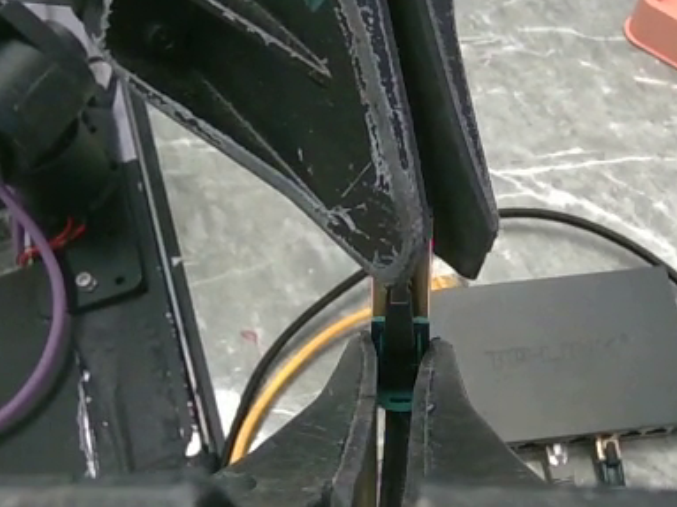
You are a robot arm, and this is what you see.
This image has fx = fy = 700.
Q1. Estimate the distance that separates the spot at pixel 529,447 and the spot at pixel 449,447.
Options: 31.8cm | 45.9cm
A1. 31.8cm

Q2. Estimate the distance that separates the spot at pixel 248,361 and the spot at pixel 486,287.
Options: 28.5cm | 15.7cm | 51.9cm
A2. 15.7cm

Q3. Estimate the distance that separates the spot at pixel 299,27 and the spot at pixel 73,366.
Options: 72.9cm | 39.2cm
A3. 39.2cm

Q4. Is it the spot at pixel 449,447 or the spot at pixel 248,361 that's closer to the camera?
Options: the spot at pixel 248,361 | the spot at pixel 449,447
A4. the spot at pixel 449,447

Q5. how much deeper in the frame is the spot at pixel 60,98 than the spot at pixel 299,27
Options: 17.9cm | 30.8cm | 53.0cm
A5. 30.8cm

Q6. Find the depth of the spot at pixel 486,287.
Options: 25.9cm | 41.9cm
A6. 41.9cm

